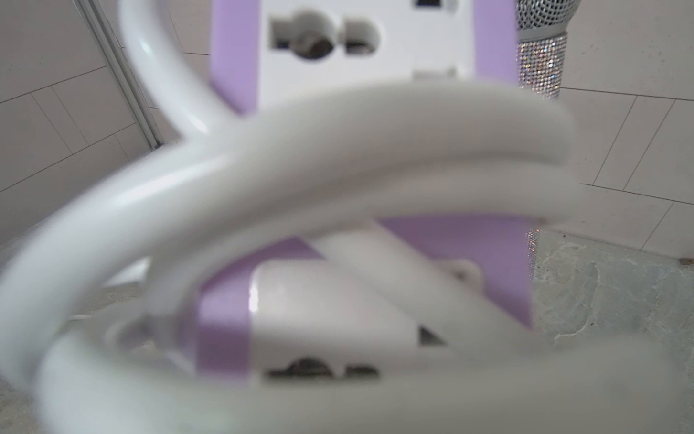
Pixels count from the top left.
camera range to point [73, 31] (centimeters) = 69.5
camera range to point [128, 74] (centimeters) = 76.6
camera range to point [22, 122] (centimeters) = 65.2
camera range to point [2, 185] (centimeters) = 64.2
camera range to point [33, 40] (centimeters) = 64.6
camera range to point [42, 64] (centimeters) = 66.3
